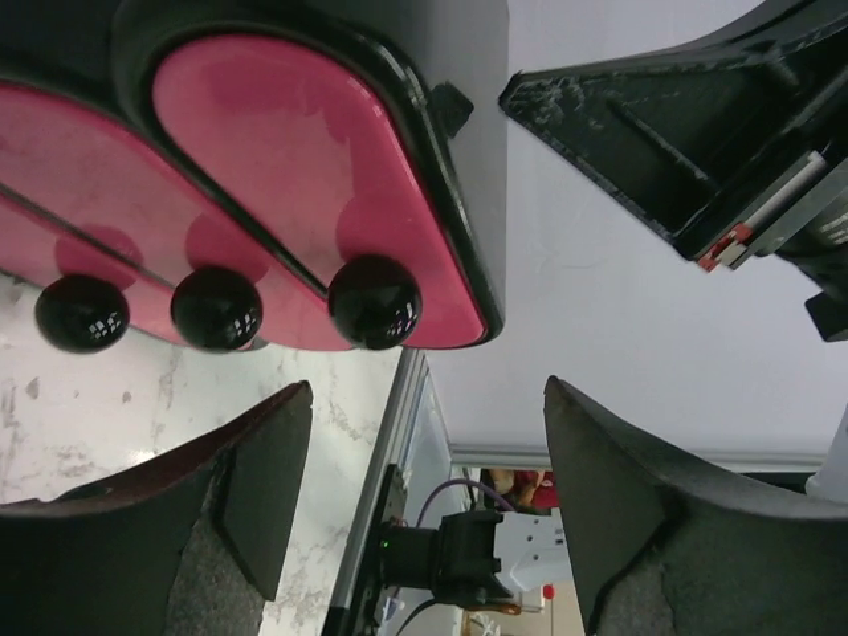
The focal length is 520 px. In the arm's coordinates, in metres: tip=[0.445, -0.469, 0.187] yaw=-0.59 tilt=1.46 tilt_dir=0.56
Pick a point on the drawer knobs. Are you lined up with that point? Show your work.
Drawer knobs: at (376, 300)
Where the gripper would land if lowered vertically: left of the image
Offset right in the image: about 0.001 m
Offset up in the image: about 0.027 m
Image right, in the arm's axes = (cos(yaw), sin(yaw)) = (cos(-0.59), sin(-0.59)) = (0.831, -0.556)
Image up, in the arm's axes = (-sin(yaw), cos(yaw)) = (0.556, 0.831)
Move = offset right * image right + offset up * image up = 0.001 * (0.831, -0.556) + 0.027 * (0.556, 0.831) = (0.016, 0.022) m
Goal = tip + move = (0.445, -0.469) + (0.016, 0.022) = (0.461, -0.447) m
Distance to move = sqrt(0.016^2 + 0.022^2) = 0.027 m
Lined up (within 0.02 m)? 0.027 >= 0.02, so no
